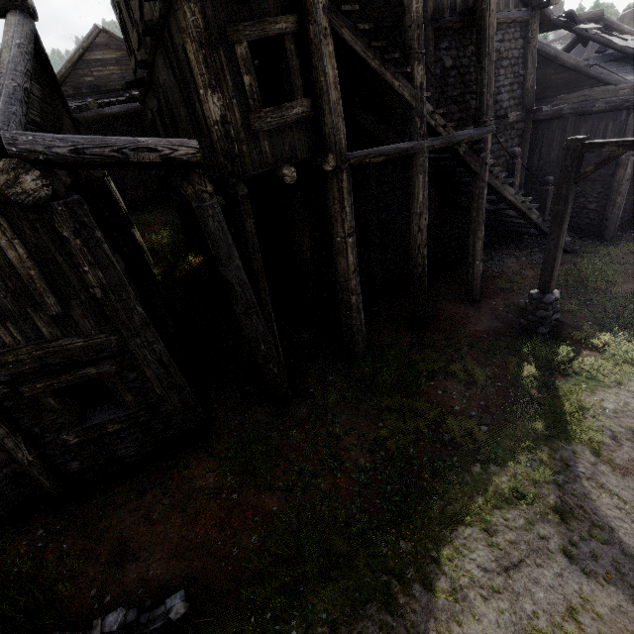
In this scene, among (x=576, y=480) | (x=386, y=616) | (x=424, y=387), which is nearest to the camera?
(x=386, y=616)

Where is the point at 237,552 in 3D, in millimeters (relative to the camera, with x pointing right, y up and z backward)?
(-1226, -3618, -4875)

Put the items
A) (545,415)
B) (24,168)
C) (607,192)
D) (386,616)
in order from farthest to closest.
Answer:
1. (607,192)
2. (545,415)
3. (24,168)
4. (386,616)

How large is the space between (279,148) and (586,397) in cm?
808

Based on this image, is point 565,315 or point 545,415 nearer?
point 545,415

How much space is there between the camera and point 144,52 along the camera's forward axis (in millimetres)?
8812

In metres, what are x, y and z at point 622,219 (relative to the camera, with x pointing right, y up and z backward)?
(13.12, 4.19, -13.61)

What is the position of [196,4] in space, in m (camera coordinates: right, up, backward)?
(-1.84, 4.78, -4.85)

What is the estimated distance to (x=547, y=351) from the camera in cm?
815

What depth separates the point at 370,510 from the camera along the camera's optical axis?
17.1ft

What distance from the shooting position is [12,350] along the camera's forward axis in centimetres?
493

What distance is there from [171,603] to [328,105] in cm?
842

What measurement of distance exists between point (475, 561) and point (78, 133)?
47.0 ft

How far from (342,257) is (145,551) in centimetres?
657

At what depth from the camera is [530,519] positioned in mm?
4688

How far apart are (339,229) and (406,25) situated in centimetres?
427

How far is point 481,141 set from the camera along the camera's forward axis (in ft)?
27.7

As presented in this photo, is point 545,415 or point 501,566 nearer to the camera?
point 501,566

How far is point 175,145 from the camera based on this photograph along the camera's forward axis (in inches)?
195

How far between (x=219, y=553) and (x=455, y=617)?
10.8ft

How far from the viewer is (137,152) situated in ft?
15.5

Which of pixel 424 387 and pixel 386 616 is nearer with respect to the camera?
pixel 386 616

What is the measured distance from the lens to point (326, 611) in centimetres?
406
